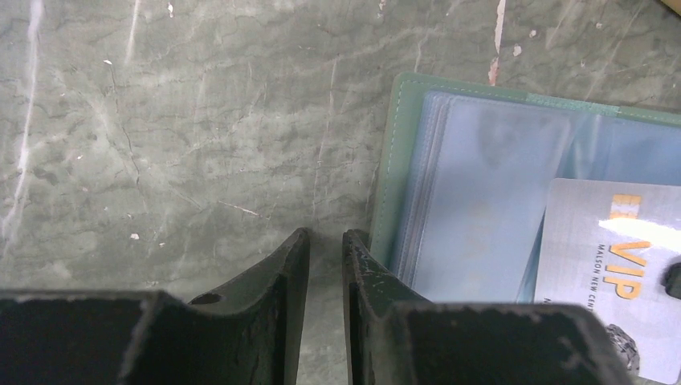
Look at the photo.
<question>So how far away from us is pixel (91, 43) in this picture (cm)?</question>
<answer>12.2</answer>
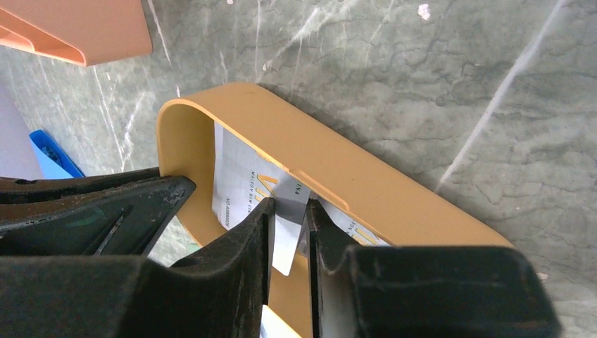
<question>So how far away from us is pixel (218, 110) in this picture (cm)?</question>
<answer>12.7</answer>
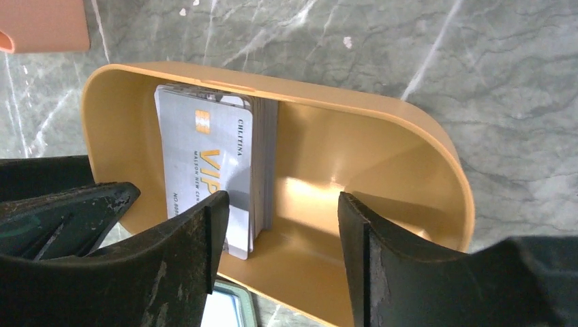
<question>So how far away from us is pixel (294, 62) in this picture (cm)?</question>
<answer>14.5</answer>
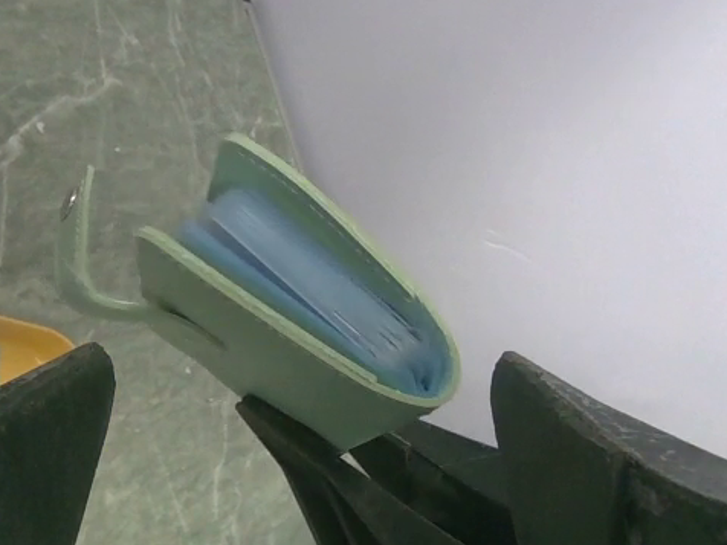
<question>So how far away from us is pixel (573, 246) in this picture (cm)?</question>
<answer>71.6</answer>
